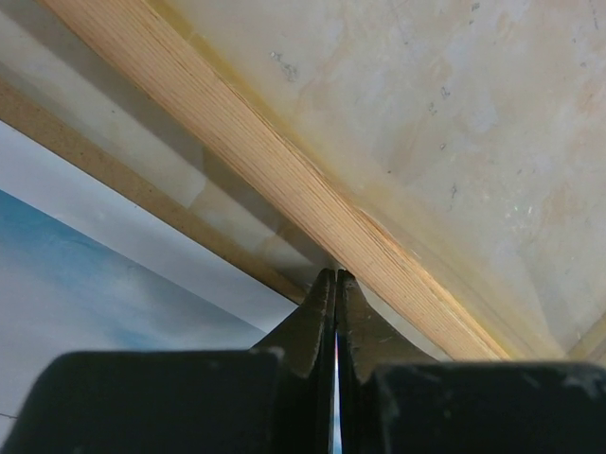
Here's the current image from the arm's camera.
The surface at column 325, row 62 to the surface at column 526, row 290, how far? No need to be exact. Answer: 0.15 m.
Check: the surface at column 592, row 164 nearer than 0.3 m to camera? (Y/N) Answer: Y.
Camera distance of the surface at column 385, row 234? No need to be exact. Answer: 0.15 m.
Is it the surface at column 325, row 62 or the surface at column 403, row 296 that's farther from the camera? Answer: The surface at column 403, row 296.
Camera-to-surface at column 121, row 76 range? No need to be exact. Answer: 0.11 m.
Give me the range from the camera to the surface at column 80, row 209. No need to be exact. Answer: 0.11 m.
Range to the surface at column 526, row 290? No need to be exact. Answer: 0.20 m.
